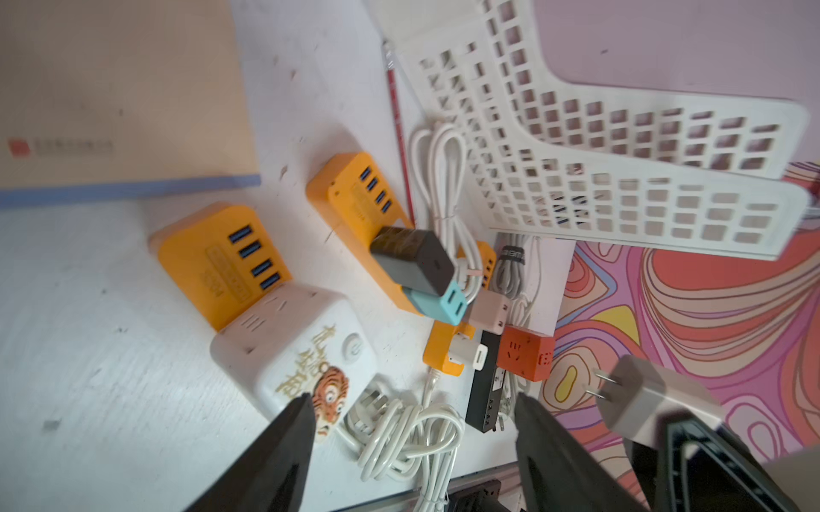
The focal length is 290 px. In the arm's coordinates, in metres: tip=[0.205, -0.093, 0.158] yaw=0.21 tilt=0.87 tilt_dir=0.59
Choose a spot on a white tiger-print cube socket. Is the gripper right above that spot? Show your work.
White tiger-print cube socket: pixel (293, 350)
Going straight down, the gripper lands at: (313, 348)
Error right in the image ≈ -0.009 m
Error up in the image ≈ 0.002 m
Image right, in the arm's axes = (cos(yaw), sin(yaw)) = (cos(0.21), sin(0.21)) = (0.978, 0.208)
Image up, in the arm's axes = (-sin(yaw), cos(yaw)) = (-0.208, 0.978)
Move = error right × image right + error up × image up = -0.009 × (0.978, 0.208) + 0.002 × (-0.208, 0.978) = (-0.009, 0.000) m
Target = tip + move = (0.205, -0.093) + (-0.009, 0.000) = (0.196, -0.093) m
Length of the move = √((-0.009)² + 0.000²) = 0.009 m
Lined up (within 0.02 m)? 0.009 < 0.02, so yes
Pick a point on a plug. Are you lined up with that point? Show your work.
Plug: pixel (643, 395)
Going straight down, the gripper lands at: (313, 348)
Error right in the image ≈ 0.133 m
Error up in the image ≈ -0.039 m
Image right, in the arm's axes = (cos(yaw), sin(yaw)) = (cos(0.21), sin(0.21)) = (0.978, 0.208)
Image up, in the arm's axes = (-sin(yaw), cos(yaw)) = (-0.208, 0.978)
Move = error right × image right + error up × image up = 0.133 × (0.978, 0.208) + (-0.039) × (-0.208, 0.978) = (0.138, -0.010) m
Target = tip + move = (0.205, -0.093) + (0.138, -0.010) = (0.343, -0.103) m
Length of the move = √(0.138² + (-0.010)²) = 0.138 m
Lined up (within 0.02 m)? 0.138 ≥ 0.02, so no
